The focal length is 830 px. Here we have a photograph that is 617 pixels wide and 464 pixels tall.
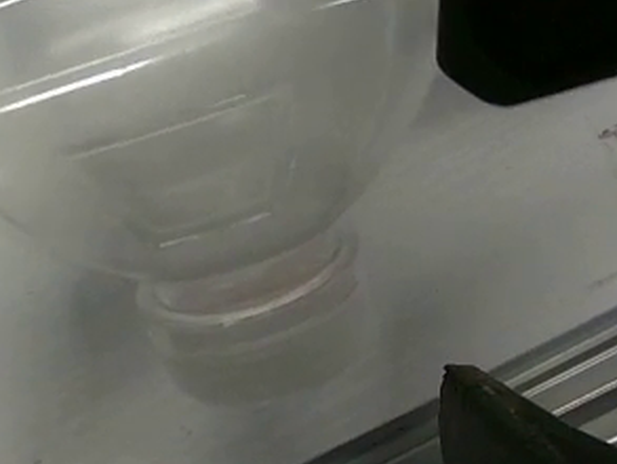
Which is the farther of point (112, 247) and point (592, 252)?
point (592, 252)

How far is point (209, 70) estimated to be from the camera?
0.539ft

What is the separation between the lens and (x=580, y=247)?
203 mm

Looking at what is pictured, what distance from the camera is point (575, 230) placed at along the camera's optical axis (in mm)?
201

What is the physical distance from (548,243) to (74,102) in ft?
0.372

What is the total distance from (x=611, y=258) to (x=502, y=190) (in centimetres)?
3.4

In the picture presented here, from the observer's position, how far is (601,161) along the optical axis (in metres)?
0.195

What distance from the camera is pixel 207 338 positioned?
19.2 cm

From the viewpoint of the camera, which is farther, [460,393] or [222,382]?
[222,382]

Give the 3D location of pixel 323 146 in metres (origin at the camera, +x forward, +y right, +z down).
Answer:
(0.177, 0.003, -0.018)

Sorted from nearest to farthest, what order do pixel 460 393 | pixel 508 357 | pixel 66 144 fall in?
pixel 460 393 → pixel 66 144 → pixel 508 357

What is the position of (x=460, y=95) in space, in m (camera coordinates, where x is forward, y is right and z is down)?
(0.185, 0.032, -0.029)

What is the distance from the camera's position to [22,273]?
0.185m

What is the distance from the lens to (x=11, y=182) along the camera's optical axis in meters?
0.170

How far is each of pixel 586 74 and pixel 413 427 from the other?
13.5cm

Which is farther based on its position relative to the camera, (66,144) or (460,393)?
(66,144)

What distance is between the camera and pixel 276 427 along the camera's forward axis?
20.9 cm

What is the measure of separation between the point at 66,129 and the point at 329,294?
0.070 m

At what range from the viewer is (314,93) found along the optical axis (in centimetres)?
17.2

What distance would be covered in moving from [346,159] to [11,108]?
0.070m

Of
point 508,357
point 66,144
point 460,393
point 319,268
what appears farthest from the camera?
point 508,357

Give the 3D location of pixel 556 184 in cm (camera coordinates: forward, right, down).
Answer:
(19.6, 5.7, -1.1)

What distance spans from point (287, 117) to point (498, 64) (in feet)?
0.247
